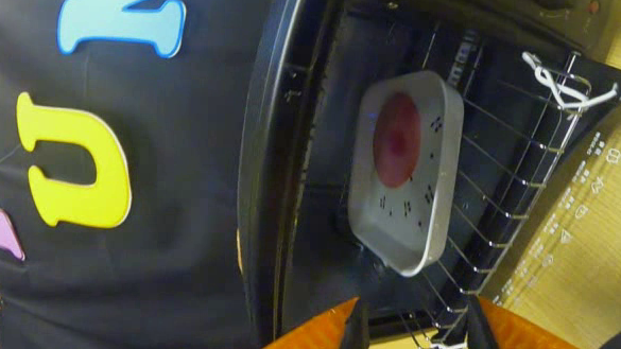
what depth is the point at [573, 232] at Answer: around 17.8 centimeters
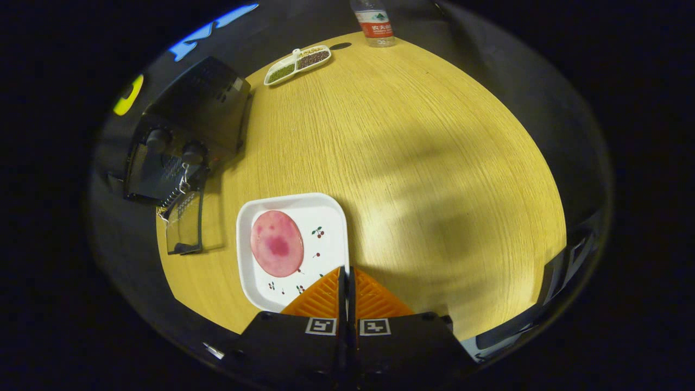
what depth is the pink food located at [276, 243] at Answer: around 16.7 centimeters
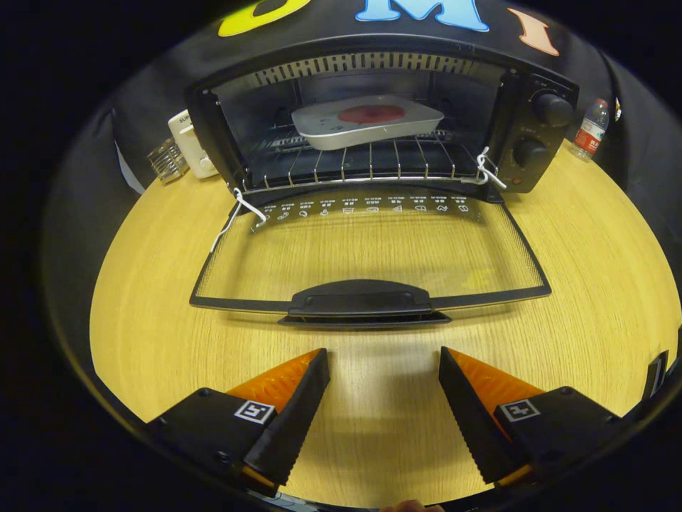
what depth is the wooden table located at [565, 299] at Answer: around 12.1 centimeters
